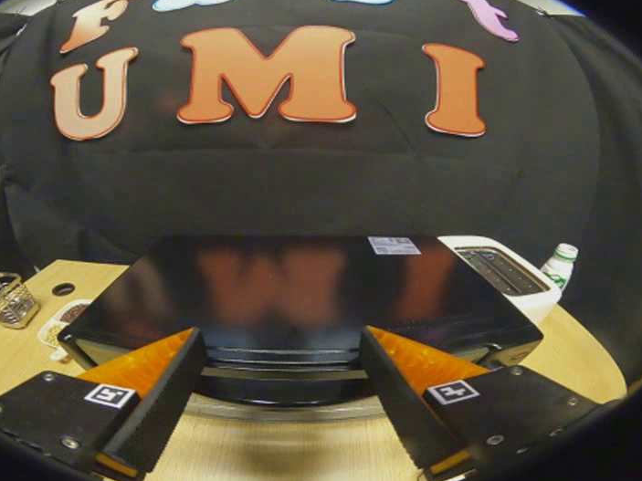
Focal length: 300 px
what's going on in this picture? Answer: a two-fingered gripper is reaching toward a big glossy black box-shaped object on a wooden table, with a dark cloth and colorful letters behind it.
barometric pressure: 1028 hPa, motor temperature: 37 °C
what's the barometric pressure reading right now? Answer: the barometric pressure is 1028 hPa.
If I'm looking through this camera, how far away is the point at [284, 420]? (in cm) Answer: 29.5 centimeters
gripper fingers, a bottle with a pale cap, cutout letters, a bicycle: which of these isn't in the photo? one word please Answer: bicycle
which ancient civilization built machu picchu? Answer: the inca built machu picchu in the 15th century.
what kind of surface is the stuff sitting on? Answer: a light wooden table
